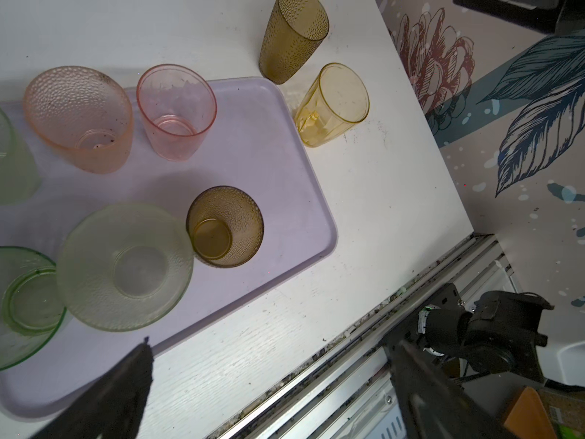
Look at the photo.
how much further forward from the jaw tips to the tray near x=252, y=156 285 mm
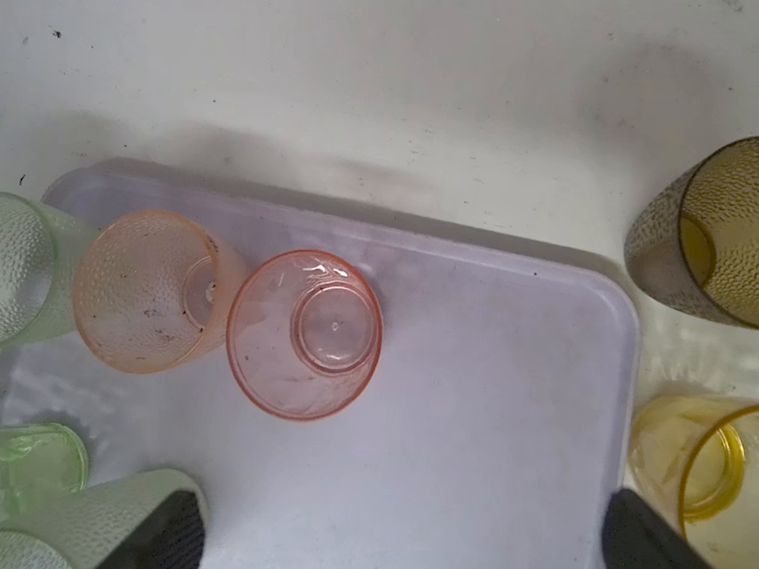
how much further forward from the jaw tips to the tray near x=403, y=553 115 mm
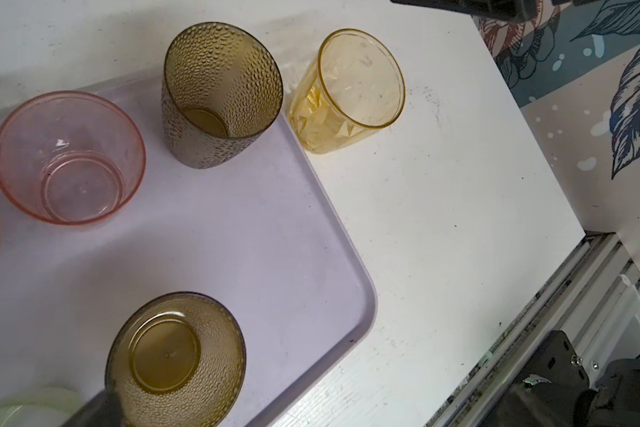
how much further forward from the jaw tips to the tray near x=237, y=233 215 mm
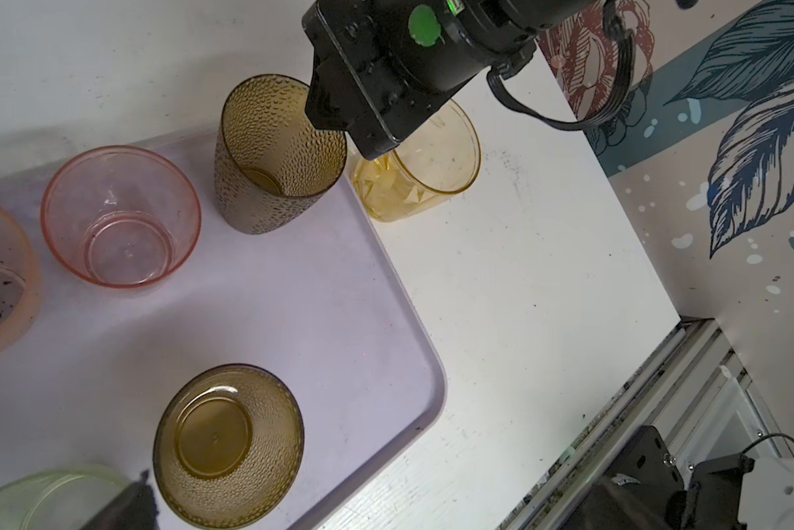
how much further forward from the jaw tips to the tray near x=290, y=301 225 mm
